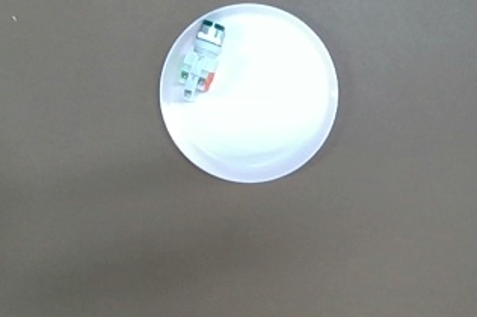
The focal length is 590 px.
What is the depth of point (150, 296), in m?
0.65
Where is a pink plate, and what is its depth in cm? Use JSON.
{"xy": [266, 107], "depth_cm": 61.8}
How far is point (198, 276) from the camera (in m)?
0.64
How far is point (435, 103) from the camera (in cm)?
62.4
